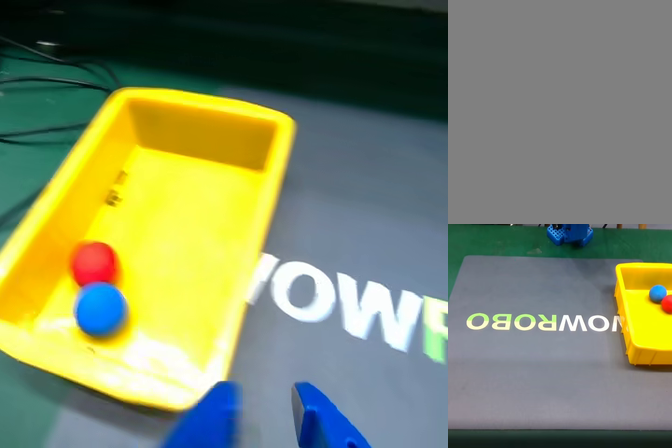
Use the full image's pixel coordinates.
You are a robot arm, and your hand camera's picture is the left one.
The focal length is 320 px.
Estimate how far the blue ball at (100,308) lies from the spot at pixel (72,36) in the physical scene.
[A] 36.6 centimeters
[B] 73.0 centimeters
A
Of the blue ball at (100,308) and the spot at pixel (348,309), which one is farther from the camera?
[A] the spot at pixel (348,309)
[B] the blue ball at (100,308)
A
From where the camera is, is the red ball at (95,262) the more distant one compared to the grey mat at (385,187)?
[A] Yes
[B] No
B
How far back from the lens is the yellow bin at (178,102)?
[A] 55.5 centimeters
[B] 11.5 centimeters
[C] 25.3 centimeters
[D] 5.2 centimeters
C
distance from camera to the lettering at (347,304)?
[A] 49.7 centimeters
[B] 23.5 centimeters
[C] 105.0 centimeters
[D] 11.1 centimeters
B
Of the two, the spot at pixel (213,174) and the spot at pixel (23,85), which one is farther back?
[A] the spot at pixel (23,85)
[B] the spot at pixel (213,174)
A
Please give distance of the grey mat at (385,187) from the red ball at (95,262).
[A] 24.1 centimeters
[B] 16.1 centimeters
A
